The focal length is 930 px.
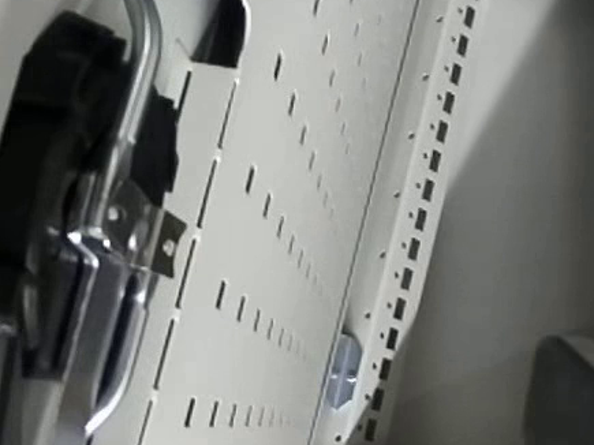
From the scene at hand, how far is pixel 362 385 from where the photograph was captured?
0.77 meters

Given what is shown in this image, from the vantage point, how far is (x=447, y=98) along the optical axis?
32.49 inches

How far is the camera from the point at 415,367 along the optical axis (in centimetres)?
83.7

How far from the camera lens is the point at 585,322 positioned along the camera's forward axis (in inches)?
41.29

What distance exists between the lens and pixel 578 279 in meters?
1.03

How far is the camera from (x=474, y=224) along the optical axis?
0.90 meters

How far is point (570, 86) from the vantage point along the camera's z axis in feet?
3.28
